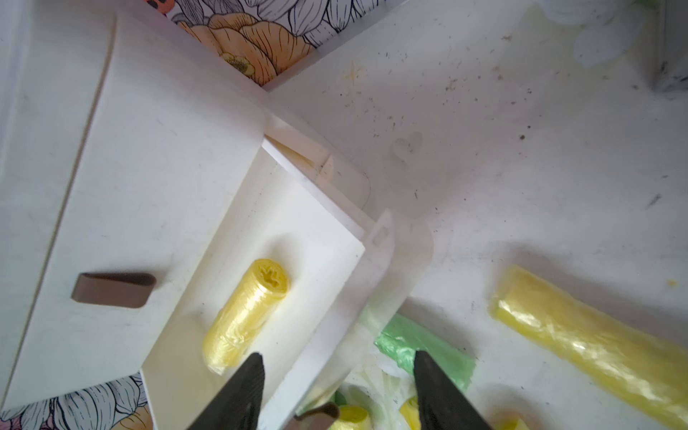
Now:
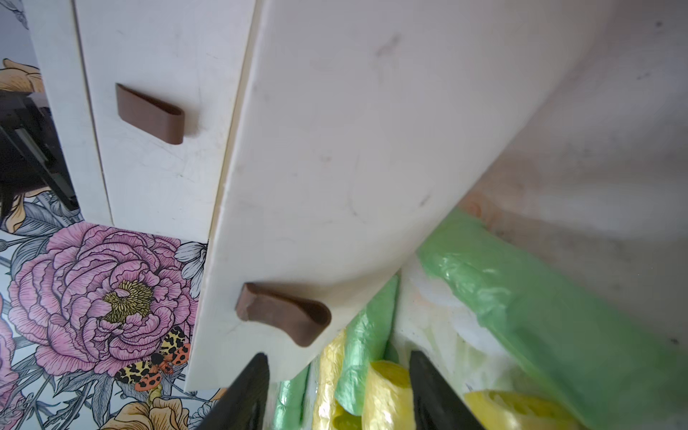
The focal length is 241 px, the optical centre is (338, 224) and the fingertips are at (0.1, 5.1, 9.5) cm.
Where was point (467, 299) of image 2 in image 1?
[389, 354]
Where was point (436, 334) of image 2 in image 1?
[369, 374]
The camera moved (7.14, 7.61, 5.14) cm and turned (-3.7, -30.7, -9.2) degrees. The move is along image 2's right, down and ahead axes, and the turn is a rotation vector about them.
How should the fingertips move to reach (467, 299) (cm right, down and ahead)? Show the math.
Same point in image 1: (389, 354)
Lens distortion: small, but non-square pixels can throw off triangulation
Estimated depth ≈ 12.0 cm
Right of the camera ≈ 6.4 cm
Down from the camera ≈ 3.5 cm
Offset = (right, down, depth) - fingertips = (6.4, 3.5, 12.0) - (0.1, 5.1, 9.5) = (6.3, -1.6, 2.5) cm
Is that point where the fingertips would close? no
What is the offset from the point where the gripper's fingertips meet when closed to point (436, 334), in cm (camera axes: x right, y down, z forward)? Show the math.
Same point in image 1: (369, 374)
Lens distortion: small, but non-square pixels can throw off triangulation
Estimated depth ≈ 16.7 cm
Right of the camera ≈ 6.8 cm
Down from the camera ≈ 7.1 cm
Offset = (right, down, depth) - fingertips = (6.8, 7.1, 16.7) - (0.1, 5.1, 9.5) = (6.7, 2.0, 7.2) cm
Is that point where the fingertips would close? no
